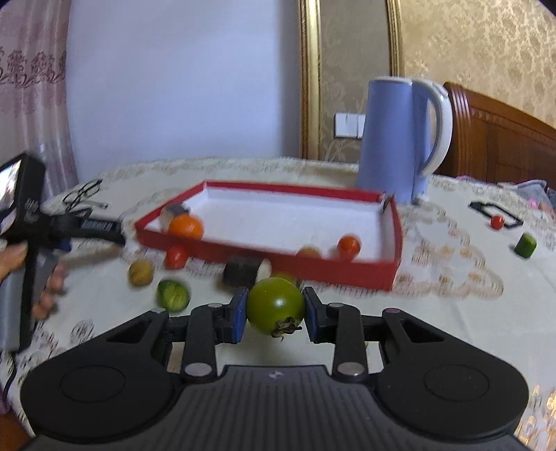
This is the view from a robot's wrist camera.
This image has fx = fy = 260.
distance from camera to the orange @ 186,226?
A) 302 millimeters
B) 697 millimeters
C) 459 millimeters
A
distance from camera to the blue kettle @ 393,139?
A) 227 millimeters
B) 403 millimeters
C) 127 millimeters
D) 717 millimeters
B
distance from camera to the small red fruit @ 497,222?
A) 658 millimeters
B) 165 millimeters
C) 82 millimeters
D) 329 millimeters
D
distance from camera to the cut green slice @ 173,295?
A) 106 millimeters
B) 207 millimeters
B
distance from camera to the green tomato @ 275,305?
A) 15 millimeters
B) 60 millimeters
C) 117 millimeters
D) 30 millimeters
C
